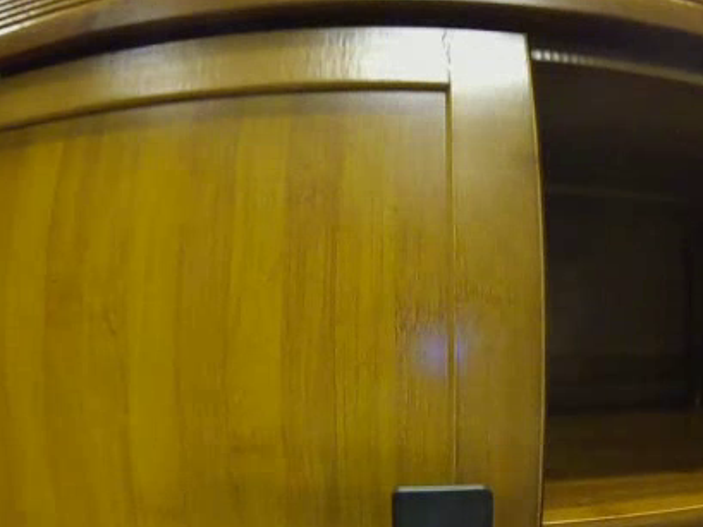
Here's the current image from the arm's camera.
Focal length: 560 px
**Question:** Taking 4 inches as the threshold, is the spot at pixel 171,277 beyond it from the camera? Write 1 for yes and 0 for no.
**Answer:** 1

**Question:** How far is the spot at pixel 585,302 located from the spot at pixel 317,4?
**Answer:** 16 inches

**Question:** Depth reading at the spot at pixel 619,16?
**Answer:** 8 inches

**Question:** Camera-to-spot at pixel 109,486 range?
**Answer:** 7 inches

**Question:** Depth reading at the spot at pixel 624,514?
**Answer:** 7 inches

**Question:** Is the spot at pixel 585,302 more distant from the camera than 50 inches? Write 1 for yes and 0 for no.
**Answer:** 0

